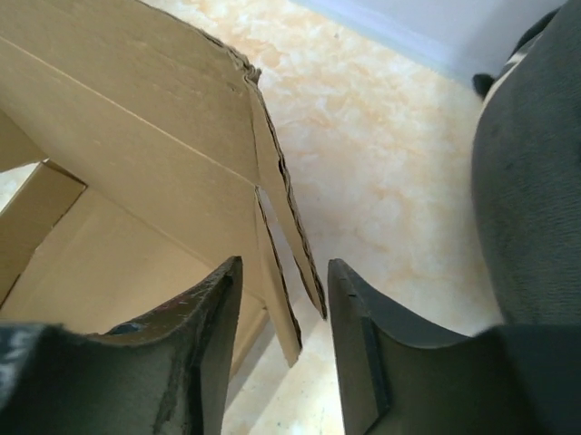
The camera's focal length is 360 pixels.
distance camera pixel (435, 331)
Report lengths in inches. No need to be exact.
roughly 3 inches
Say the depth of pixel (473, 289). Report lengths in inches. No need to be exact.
roughly 13 inches
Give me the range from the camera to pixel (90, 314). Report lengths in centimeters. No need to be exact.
roughly 36 centimeters
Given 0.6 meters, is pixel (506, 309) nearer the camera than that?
yes
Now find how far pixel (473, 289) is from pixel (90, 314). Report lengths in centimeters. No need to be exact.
roughly 38 centimeters
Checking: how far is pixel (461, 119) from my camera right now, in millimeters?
roughly 377 millimeters
